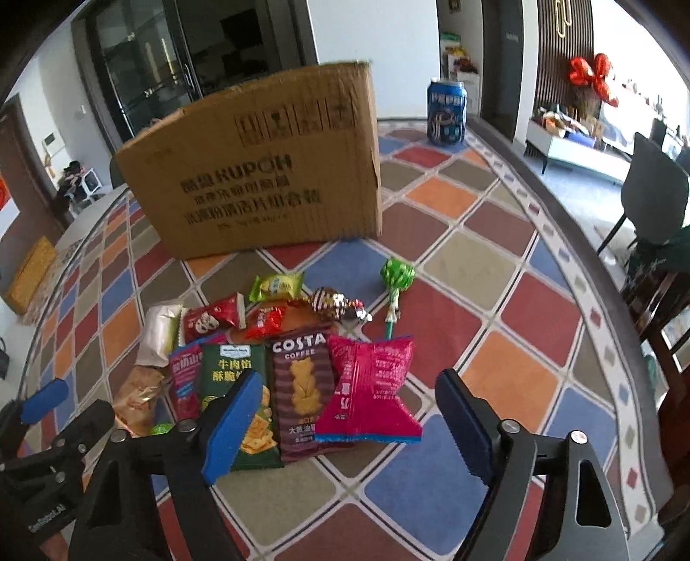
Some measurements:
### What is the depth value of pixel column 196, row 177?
About 17.3cm.

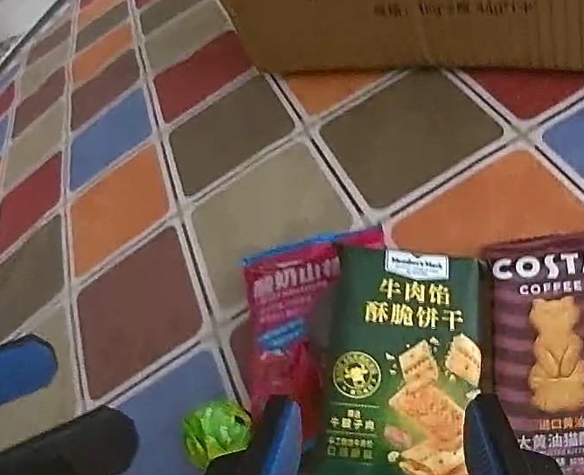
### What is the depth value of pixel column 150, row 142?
About 31.1cm.

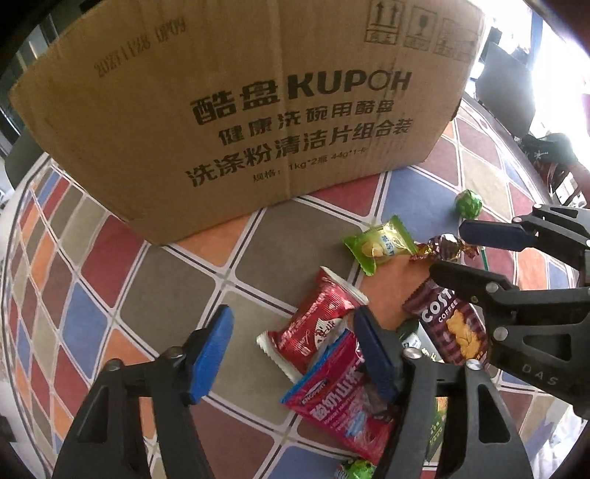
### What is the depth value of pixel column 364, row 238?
About 13.2cm.

